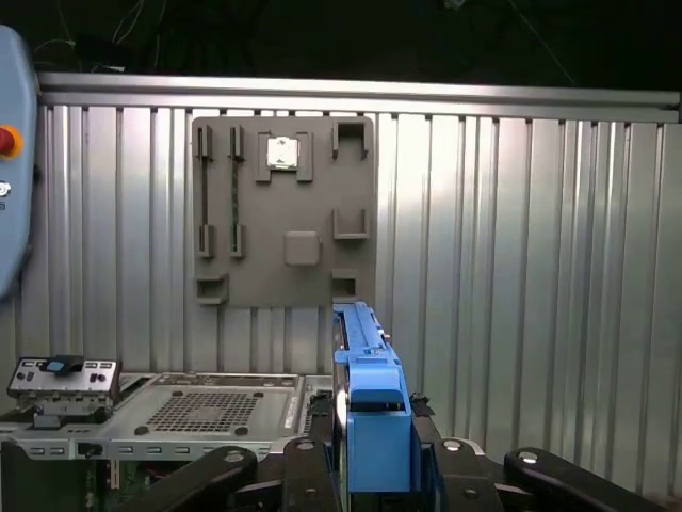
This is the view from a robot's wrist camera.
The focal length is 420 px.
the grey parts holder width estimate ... 204 mm.
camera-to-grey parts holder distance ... 480 mm.
